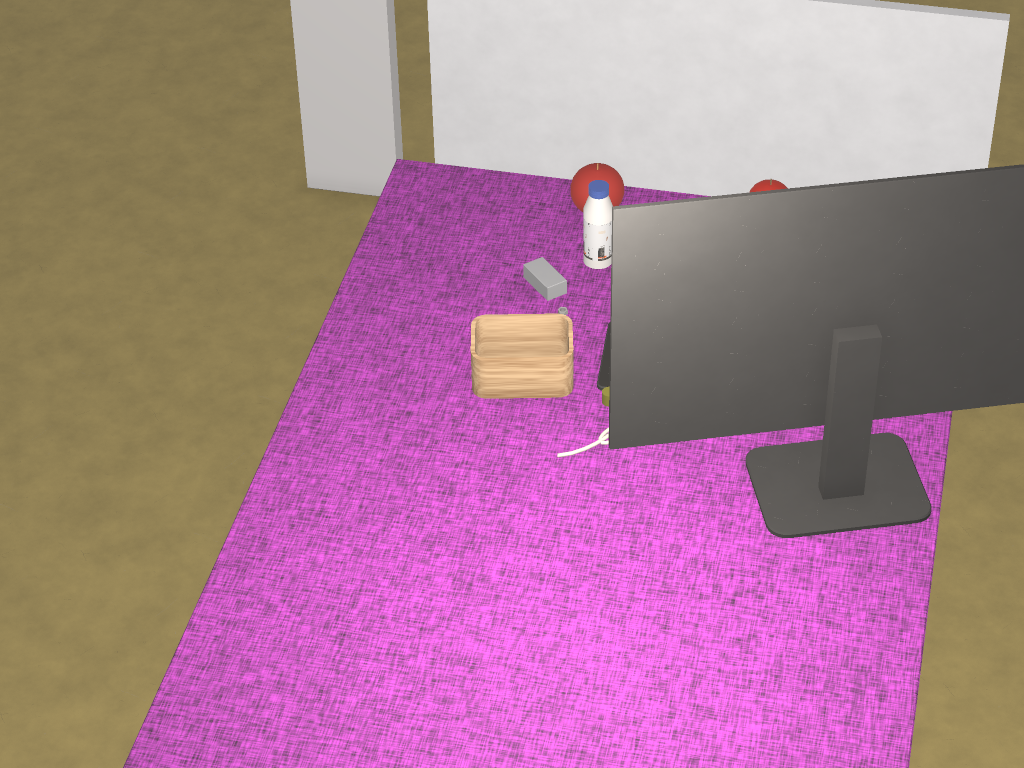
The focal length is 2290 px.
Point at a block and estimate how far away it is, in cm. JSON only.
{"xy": [545, 278], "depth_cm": 333.7}
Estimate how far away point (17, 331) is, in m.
4.336
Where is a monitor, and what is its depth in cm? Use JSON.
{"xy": [819, 330], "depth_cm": 284.2}
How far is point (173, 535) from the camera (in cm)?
391.6
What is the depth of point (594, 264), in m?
3.388
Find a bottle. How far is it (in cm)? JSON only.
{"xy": [597, 226], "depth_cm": 334.1}
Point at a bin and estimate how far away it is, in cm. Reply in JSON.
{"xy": [522, 356], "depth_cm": 324.0}
